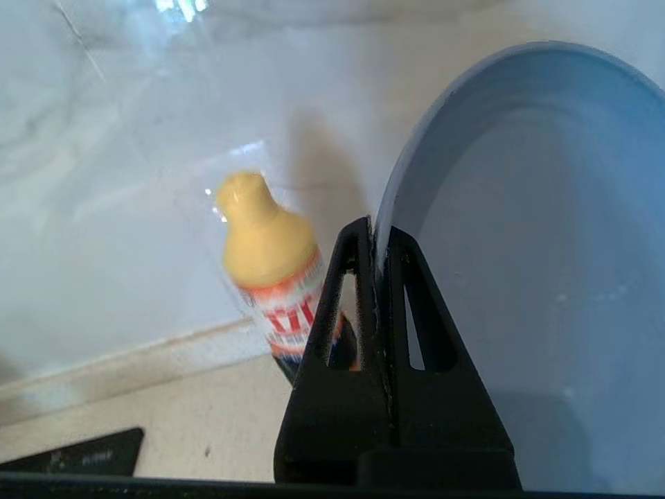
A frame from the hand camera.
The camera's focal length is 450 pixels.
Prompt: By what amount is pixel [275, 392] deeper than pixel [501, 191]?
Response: About 25.3 cm.

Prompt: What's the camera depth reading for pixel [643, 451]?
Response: About 18.1 cm.

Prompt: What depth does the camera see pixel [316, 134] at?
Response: About 36.5 cm.

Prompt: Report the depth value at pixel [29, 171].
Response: About 36.7 cm.

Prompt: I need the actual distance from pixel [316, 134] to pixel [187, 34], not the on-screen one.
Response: About 11.8 cm.

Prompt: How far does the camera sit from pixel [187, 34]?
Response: About 32.3 cm.

